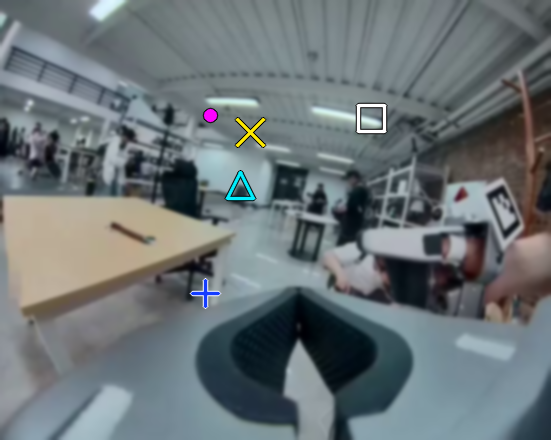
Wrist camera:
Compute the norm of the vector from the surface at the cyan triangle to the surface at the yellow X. 1.63 m.
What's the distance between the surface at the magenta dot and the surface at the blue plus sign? 5.07 m.
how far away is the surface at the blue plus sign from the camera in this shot 1.66 m.
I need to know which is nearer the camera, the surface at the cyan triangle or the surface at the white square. The surface at the white square.
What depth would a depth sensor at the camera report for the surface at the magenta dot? 4.72 m.
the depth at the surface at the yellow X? 4.92 m.
